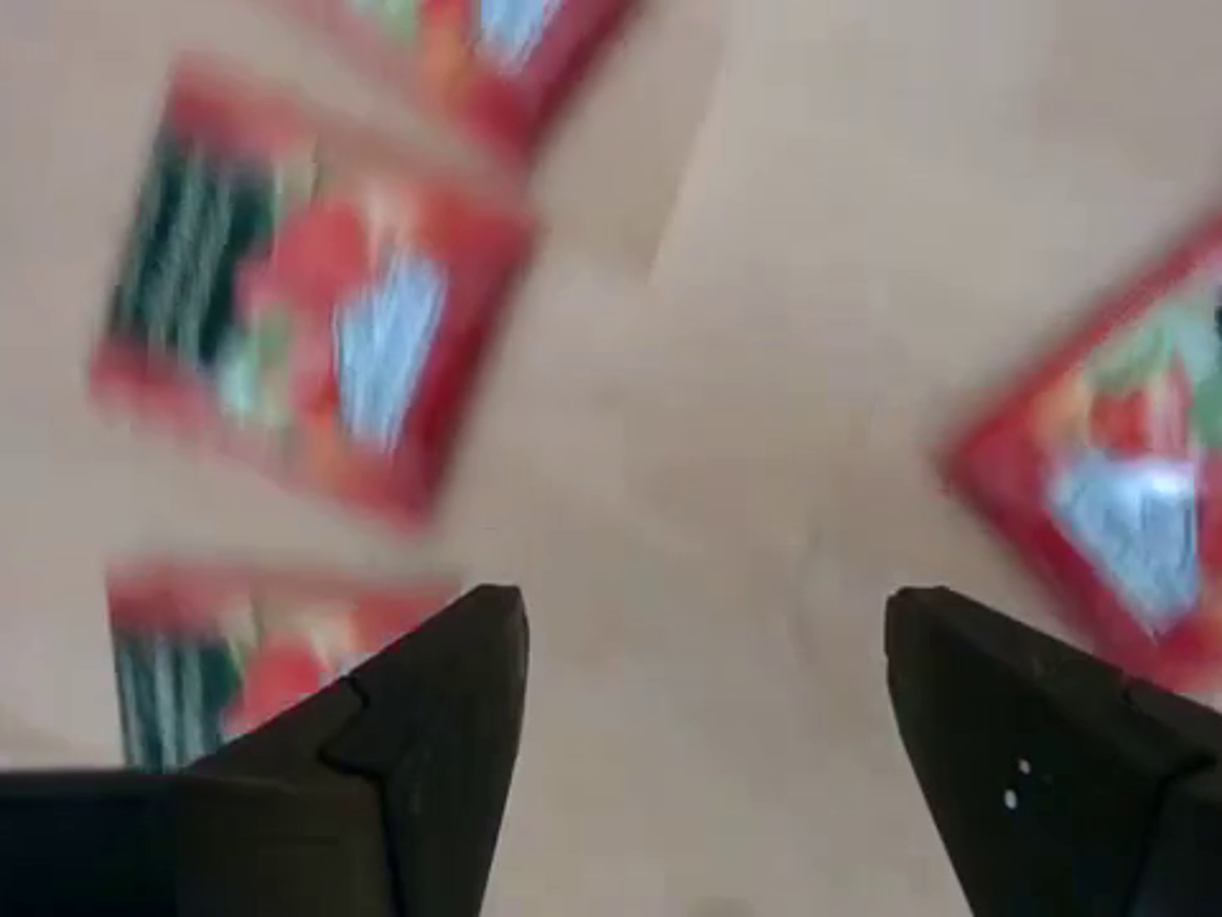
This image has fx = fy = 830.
Prompt: Is the red strawberry tea packet at pixel 1197,472 closer to the image's right edge than to its left edge?
Response: Yes.

Prompt: After turning this image 90 degrees to the left, is the red strawberry tea packet at pixel 1197,472 in the top or bottom half?
Response: Top.

Prompt: If detections are sorted by top-left-origin y in ascending order, which comes first, the red strawberry tea packet at pixel 1197,472 or the red-and-green tea packet at pixel 322,266?
Response: The red-and-green tea packet.

Prompt: Reading the photo left to right like a line of English text, do you come to the red-and-green tea packet at pixel 322,266 after or before the photo's centre?
Response: Before.

Prompt: A horizontal line sweeps down the photo from the top edge. Which of the red strawberry tea packet at pixel 1197,472 or the red-and-green tea packet at pixel 322,266 does it touch first?
Response: The red-and-green tea packet.

